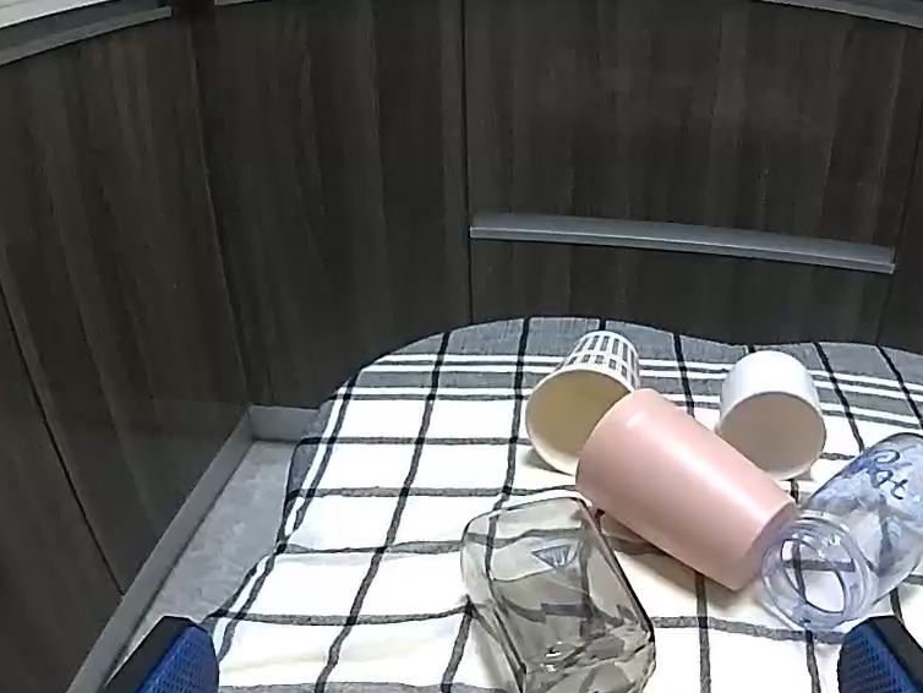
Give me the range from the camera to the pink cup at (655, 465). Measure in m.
0.388 meters, roughly.
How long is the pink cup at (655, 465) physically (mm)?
Roughly 109 millimeters.
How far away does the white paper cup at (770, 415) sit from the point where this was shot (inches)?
Its depth is about 17.3 inches.
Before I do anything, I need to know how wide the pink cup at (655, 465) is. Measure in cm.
I'd say 6.6 centimeters.
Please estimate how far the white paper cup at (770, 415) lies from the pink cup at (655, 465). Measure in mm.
approx 99 millimeters
